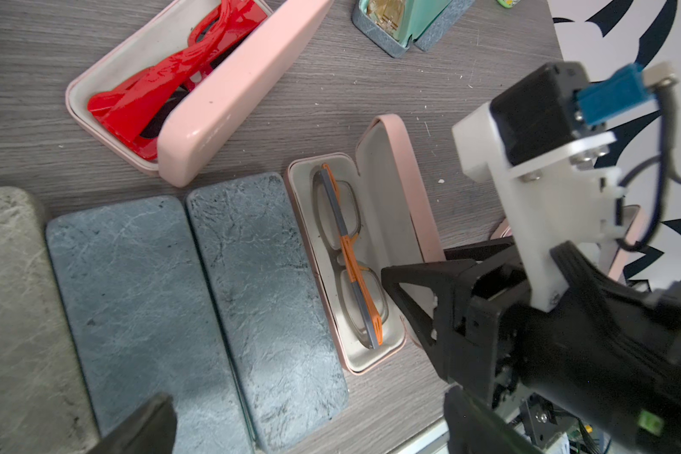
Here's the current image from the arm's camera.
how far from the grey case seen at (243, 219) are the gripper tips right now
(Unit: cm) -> 11.6 centimeters
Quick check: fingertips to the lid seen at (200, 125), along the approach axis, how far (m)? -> 0.080 meters
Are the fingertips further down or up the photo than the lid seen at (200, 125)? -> down
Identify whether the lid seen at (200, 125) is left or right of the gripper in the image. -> left
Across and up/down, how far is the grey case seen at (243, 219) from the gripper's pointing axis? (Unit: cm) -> left: 3.9 centimeters / up: 2.1 centimeters
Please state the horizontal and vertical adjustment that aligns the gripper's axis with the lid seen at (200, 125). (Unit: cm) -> left: 4.8 centimeters / up: 7.5 centimeters
